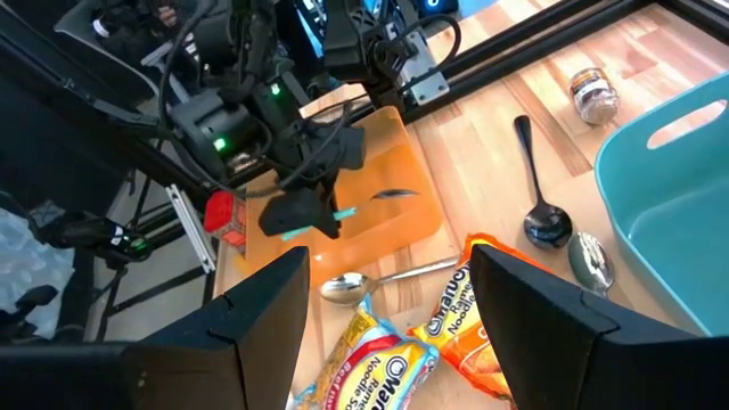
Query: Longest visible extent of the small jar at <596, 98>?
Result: 65 mm
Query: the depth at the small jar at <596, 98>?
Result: 401 mm
